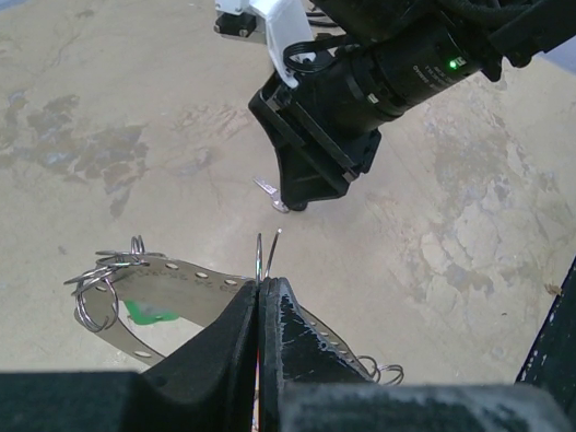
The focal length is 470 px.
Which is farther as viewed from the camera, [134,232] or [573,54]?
[573,54]

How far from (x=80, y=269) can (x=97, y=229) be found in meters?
0.04

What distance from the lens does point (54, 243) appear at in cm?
41.4

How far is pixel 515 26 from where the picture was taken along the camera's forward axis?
0.755 ft

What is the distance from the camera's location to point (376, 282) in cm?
43.1

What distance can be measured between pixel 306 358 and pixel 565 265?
469 millimetres

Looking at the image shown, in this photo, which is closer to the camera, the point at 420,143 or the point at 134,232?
the point at 134,232

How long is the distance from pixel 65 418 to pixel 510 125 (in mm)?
623

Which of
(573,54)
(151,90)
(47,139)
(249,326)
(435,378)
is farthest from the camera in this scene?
(573,54)

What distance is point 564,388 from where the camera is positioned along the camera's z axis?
391 millimetres

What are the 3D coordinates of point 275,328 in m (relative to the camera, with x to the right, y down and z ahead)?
(-0.003, 0.024, 0.101)

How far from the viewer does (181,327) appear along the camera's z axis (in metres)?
0.39

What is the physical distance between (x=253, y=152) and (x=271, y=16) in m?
0.21

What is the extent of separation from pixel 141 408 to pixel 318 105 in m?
0.30

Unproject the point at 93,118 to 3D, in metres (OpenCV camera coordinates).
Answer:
(-0.207, -0.104, 0.498)

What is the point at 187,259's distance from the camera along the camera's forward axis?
0.42 meters

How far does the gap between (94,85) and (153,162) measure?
131 mm

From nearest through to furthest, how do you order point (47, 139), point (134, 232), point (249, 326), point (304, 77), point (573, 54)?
1. point (249, 326)
2. point (304, 77)
3. point (134, 232)
4. point (47, 139)
5. point (573, 54)

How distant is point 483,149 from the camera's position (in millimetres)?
542

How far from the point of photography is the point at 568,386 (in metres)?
0.39

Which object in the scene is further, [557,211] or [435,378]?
[557,211]

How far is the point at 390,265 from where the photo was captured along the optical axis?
0.44 metres

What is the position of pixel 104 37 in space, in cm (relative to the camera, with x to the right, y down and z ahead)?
(-22.6, -21.9, 57.2)
